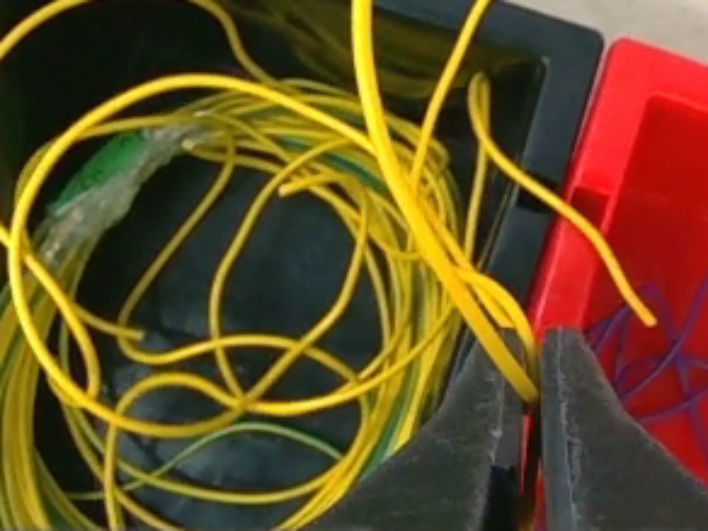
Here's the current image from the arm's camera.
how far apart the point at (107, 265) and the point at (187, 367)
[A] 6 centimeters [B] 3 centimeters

B

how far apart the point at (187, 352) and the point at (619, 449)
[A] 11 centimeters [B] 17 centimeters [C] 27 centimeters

B

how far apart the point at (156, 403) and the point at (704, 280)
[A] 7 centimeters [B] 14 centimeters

B

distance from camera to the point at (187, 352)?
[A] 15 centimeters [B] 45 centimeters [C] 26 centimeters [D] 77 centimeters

C

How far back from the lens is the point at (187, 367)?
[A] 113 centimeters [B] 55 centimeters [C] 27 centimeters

C

